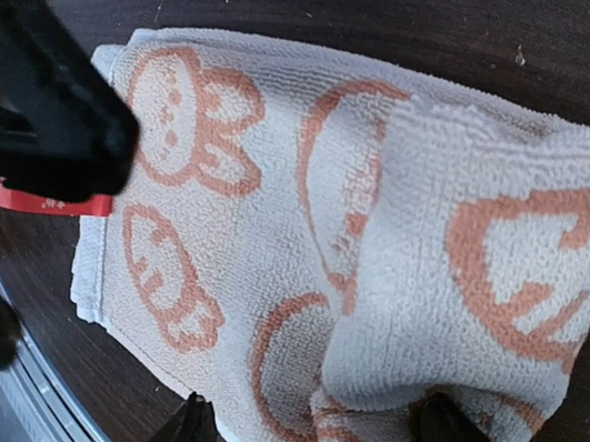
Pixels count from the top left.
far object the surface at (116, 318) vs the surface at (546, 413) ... the surface at (116, 318)
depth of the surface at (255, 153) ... 10.8 cm
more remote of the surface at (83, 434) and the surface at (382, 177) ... the surface at (83, 434)
